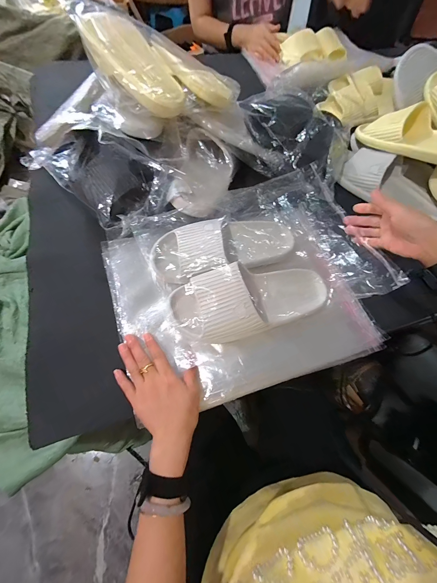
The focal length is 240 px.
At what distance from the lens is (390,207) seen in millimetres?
359

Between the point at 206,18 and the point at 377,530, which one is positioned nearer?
the point at 377,530

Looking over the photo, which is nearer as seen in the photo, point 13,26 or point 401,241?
point 401,241

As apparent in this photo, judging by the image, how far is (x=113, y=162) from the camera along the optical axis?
0.44 m

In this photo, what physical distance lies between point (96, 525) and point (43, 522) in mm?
186

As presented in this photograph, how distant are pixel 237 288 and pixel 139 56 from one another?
424 millimetres

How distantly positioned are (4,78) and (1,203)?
0.40 m

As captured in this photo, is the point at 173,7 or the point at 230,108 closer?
the point at 230,108

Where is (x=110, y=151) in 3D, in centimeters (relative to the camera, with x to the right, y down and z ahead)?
(-19.1, -24.9, 43.4)

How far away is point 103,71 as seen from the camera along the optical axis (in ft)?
1.42

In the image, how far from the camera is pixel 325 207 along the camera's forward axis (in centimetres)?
45.9

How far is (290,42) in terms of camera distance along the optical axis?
2.505 feet

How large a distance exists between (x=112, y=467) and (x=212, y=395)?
0.89m

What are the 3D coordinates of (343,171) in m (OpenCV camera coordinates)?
(0.289, -0.277, 0.561)

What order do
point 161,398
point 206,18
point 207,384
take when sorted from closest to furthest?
point 161,398 → point 207,384 → point 206,18

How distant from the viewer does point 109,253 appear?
405 millimetres

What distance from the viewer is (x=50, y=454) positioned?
1.709 feet

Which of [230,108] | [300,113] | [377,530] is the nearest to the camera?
[377,530]

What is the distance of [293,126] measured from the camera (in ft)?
1.64

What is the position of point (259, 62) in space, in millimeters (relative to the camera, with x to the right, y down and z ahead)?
(127, -712, 758)

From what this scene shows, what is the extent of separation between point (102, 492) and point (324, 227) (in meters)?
1.16

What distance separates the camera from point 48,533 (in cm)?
86.5

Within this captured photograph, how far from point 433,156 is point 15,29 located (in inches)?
56.09
